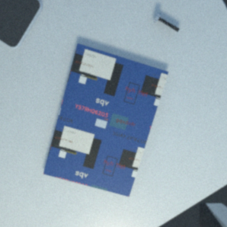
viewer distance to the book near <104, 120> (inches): 15.7
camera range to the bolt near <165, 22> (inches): 15.3
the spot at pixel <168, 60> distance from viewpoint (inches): 15.8
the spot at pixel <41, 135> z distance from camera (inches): 16.2
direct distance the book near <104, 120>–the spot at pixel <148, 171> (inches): 4.0
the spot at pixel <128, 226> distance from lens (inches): 16.7
